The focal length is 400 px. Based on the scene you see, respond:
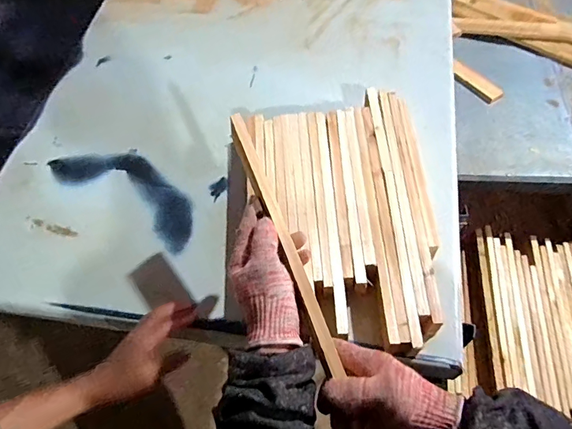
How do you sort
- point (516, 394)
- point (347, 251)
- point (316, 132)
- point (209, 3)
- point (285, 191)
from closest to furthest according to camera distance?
point (516, 394), point (347, 251), point (285, 191), point (316, 132), point (209, 3)

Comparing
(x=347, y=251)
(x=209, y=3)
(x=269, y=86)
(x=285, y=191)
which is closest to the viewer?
(x=347, y=251)

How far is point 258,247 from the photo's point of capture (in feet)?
1.442

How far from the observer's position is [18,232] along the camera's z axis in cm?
69.6

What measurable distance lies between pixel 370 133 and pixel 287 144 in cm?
13.9

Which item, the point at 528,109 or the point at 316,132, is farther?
the point at 528,109

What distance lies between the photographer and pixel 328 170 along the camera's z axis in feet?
2.161

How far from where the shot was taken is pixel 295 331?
0.422 m

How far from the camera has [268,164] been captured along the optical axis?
26.50 inches

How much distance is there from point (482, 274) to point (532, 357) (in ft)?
0.707

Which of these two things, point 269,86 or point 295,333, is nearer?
point 295,333

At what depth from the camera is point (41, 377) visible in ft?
4.508

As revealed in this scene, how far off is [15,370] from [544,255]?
1.686m

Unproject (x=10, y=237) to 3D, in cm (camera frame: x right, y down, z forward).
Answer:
(-46.8, 4.1, 68.9)

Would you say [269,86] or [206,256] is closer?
[206,256]

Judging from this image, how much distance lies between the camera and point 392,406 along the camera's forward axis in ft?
1.211

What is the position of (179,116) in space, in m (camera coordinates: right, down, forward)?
(-0.211, -0.189, 0.825)

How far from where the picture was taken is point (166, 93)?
34.28 inches

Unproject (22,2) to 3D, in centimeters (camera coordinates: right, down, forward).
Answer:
(-90.3, -71.6, 146.6)

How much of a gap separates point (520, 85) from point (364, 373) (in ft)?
3.376

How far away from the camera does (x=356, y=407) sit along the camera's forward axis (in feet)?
1.245

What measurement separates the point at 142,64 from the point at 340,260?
2.176ft

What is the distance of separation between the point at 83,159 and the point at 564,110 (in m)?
1.147
